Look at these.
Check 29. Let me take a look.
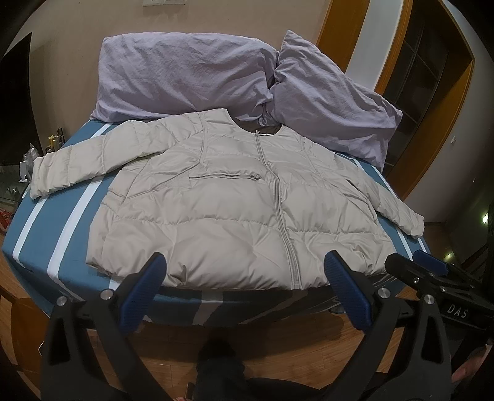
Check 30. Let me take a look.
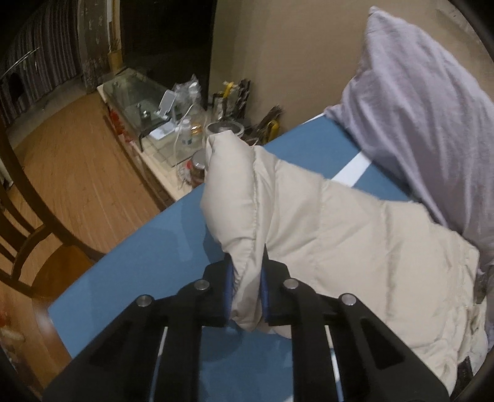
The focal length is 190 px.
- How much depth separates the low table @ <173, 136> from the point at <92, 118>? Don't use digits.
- Seventy-four centimetres.
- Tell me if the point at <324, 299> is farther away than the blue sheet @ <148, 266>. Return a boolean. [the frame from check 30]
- False
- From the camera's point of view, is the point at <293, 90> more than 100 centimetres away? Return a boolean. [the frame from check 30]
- False
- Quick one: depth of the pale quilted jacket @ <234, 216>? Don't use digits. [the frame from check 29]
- Twenty-seven centimetres.
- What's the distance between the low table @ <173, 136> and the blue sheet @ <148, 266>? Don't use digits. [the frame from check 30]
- Fifty-eight centimetres.
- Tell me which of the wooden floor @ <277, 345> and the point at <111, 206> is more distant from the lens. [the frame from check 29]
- The wooden floor @ <277, 345>.
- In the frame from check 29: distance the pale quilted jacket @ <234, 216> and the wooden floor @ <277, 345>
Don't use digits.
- Eighty-eight centimetres.
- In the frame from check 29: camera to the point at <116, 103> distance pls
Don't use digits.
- Forty-four centimetres.
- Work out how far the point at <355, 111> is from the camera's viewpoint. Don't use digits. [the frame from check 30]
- Twenty-eight centimetres.
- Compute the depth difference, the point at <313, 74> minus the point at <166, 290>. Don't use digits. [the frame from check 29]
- Twenty-nine centimetres.
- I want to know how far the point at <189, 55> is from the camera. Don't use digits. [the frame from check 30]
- Fifty-one centimetres.
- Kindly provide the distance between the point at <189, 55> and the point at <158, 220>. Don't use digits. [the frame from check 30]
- Sixty-five centimetres.
